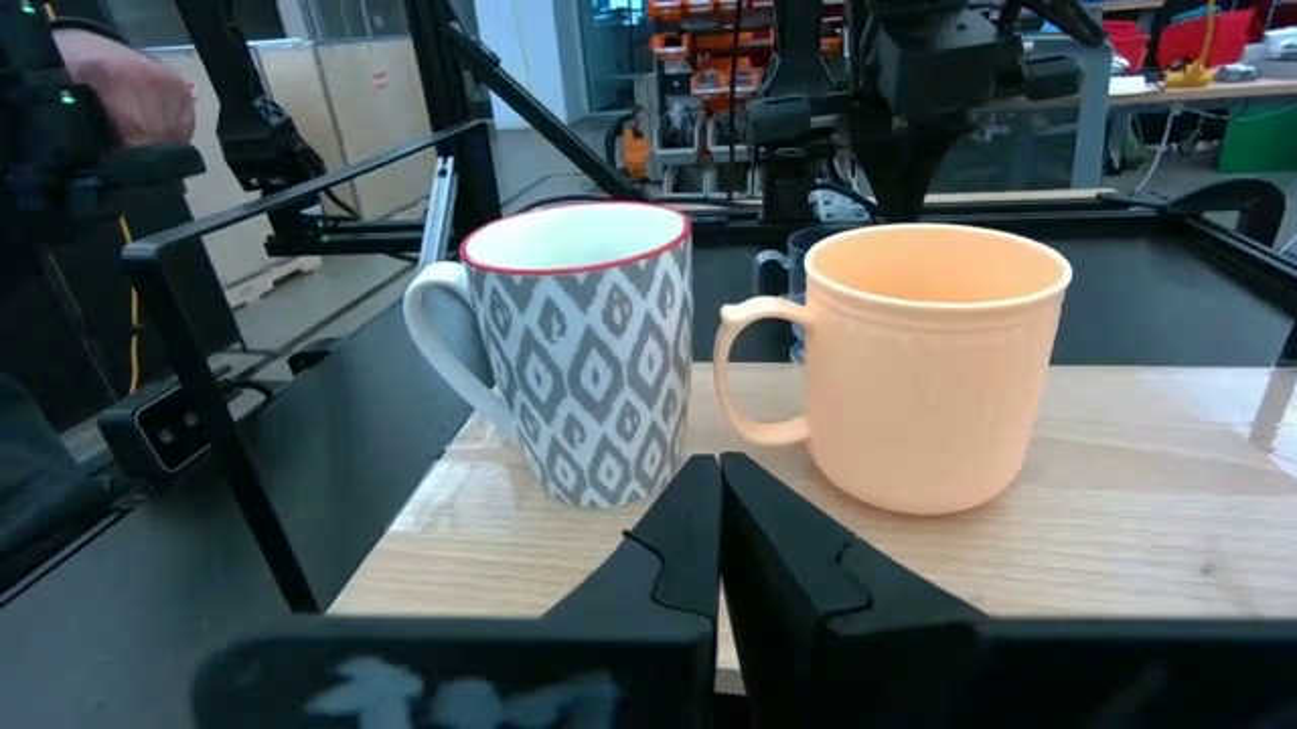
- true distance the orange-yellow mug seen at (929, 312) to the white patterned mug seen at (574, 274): 10.8 cm
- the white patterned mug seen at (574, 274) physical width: 10.7 cm
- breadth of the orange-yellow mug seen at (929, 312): 11.0 cm
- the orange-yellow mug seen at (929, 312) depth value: 19.4 cm
